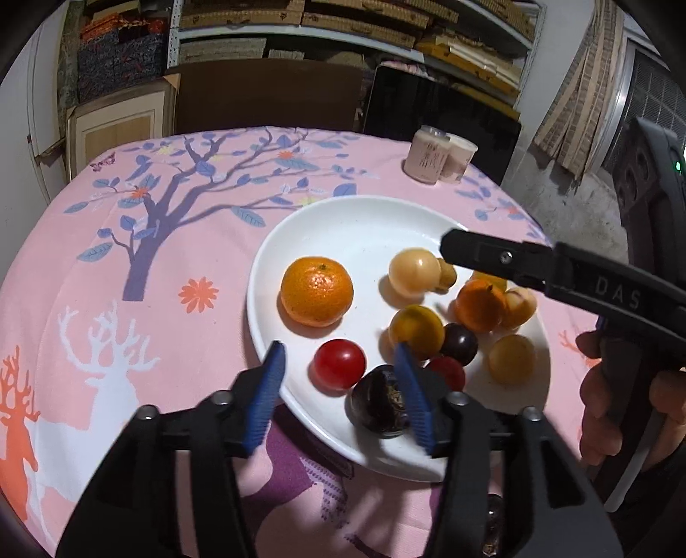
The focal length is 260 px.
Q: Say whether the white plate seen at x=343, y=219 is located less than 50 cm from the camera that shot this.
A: yes
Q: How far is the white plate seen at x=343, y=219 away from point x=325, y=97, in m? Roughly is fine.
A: About 1.07 m.
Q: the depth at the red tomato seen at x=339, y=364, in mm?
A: 137 mm or so.
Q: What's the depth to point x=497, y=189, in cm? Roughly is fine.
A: About 48 cm.
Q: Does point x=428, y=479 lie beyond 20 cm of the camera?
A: no
